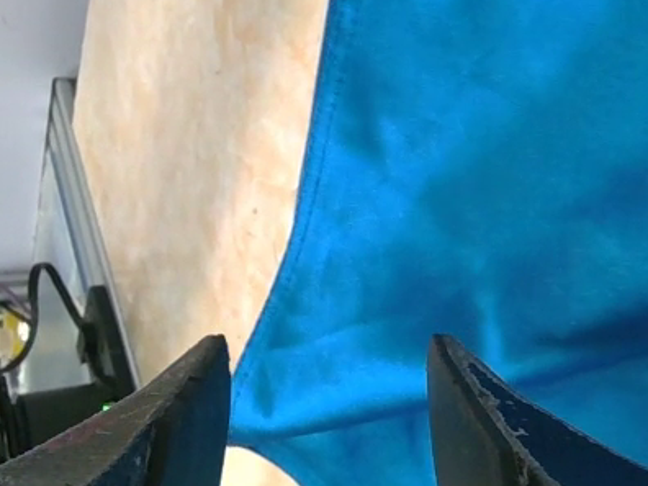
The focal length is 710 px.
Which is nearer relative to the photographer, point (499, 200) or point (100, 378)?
point (499, 200)

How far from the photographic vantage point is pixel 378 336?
0.688 ft

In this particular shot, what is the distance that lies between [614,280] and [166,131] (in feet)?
0.96

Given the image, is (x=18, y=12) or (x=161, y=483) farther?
(x=18, y=12)

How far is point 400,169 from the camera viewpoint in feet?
0.64

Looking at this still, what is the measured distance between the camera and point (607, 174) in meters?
0.14

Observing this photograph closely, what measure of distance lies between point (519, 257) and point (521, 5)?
0.06 metres

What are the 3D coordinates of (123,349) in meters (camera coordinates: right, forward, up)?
(-0.137, 0.490, -0.073)

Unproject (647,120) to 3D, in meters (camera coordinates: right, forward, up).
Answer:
(0.061, 0.131, 0.023)

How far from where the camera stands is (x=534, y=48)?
0.15 metres

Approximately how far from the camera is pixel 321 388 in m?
0.23

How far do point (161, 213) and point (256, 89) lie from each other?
0.470 ft

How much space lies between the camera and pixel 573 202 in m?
0.15

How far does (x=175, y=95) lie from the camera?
0.37 meters

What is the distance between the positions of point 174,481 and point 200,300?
0.26m

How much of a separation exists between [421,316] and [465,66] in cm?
6.7

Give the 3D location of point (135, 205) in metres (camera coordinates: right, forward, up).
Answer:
(-0.117, 0.446, 0.023)

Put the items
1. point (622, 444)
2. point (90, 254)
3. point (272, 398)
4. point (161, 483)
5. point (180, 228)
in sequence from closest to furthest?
point (161, 483) < point (622, 444) < point (272, 398) < point (180, 228) < point (90, 254)

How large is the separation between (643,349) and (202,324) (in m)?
0.25

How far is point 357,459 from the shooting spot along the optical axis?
227 millimetres

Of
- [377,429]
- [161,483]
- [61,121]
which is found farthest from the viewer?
[61,121]

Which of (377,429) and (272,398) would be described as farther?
(272,398)

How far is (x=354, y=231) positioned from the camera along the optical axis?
0.695 feet
